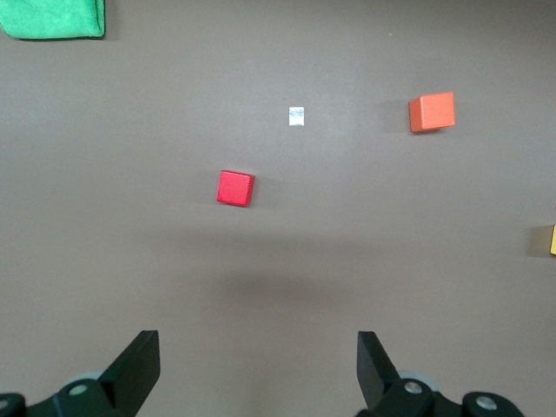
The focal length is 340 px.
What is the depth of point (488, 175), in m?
0.558
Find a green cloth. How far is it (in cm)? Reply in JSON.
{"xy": [26, 19], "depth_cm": 51.4}
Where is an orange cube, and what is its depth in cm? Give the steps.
Location: (431, 110)
Edges: (430, 95), (434, 129)
Span in the image = √((434 - 430)² + (129 - 95)²) = 34 px
Actual span ≈ 5.1 cm
Depth = focal length × actual span / span in the image = 340 × 5.1 / 34 = 51.0 cm
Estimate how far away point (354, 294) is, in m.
0.588
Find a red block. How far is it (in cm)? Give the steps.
Location: (236, 184)
Edges: (219, 185), (251, 191)
Span in the image = √((251 - 219)² + (191 - 185)²) = 33 px
Actual span ≈ 5.0 cm
Depth = focal length × actual span / span in the image = 340 × 5.0 / 33 = 51.5 cm
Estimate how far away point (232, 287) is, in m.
0.590
